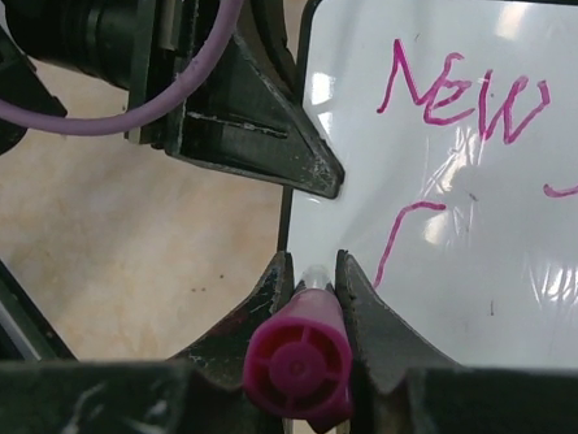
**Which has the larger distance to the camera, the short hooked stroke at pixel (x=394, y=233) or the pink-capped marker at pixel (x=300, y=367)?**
As for the short hooked stroke at pixel (x=394, y=233) and the pink-capped marker at pixel (x=300, y=367), the farther away is the short hooked stroke.

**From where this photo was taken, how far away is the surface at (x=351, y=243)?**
The distance between the lens and the surface at (x=351, y=243) is 24.2 centimeters.

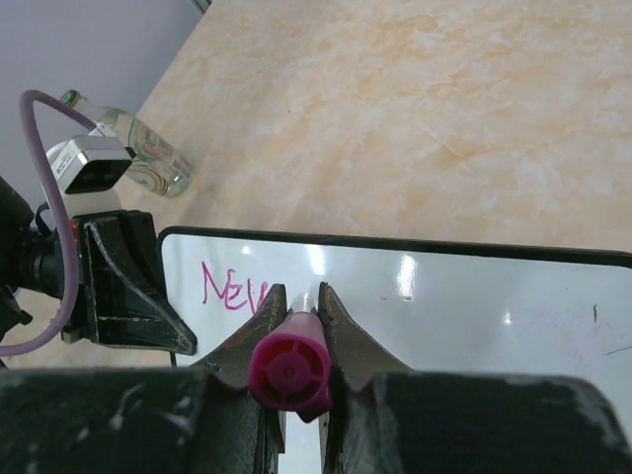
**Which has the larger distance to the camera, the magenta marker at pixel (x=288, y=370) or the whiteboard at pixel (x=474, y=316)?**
As for the magenta marker at pixel (x=288, y=370) and the whiteboard at pixel (x=474, y=316), the farther away is the whiteboard.

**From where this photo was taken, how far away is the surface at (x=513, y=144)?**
The distance between the lens and the surface at (x=513, y=144) is 34.7 centimeters.

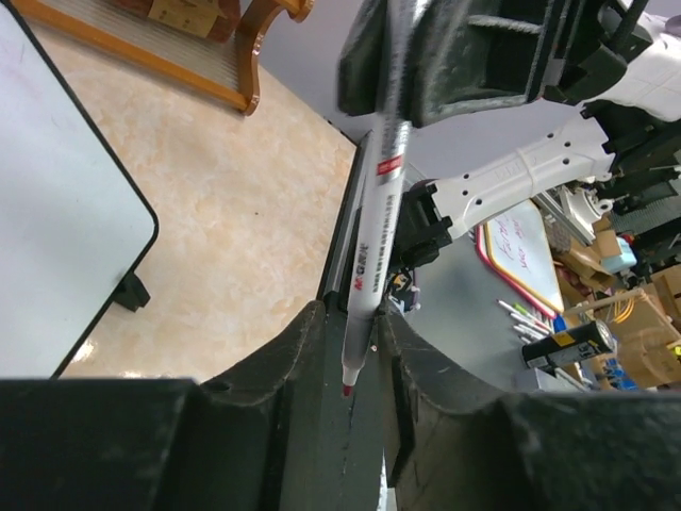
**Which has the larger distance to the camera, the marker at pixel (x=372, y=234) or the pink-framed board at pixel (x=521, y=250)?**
As for the marker at pixel (x=372, y=234) and the pink-framed board at pixel (x=521, y=250), the farther away is the pink-framed board.

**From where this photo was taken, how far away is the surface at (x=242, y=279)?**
The distance between the lens and the surface at (x=242, y=279) is 46.4 centimeters.

